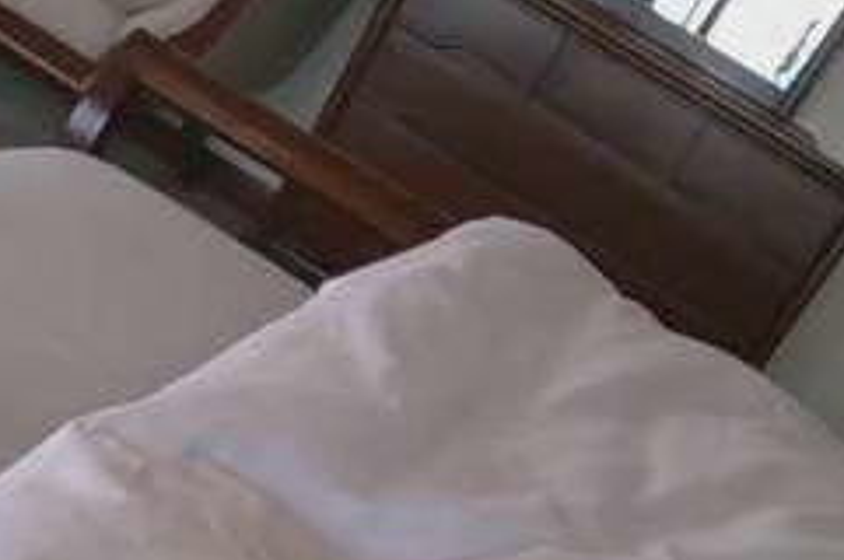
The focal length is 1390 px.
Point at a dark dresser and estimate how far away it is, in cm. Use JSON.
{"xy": [499, 96], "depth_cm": 303.5}
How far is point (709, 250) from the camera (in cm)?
300.2
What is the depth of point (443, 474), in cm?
77.7
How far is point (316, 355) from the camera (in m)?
0.800
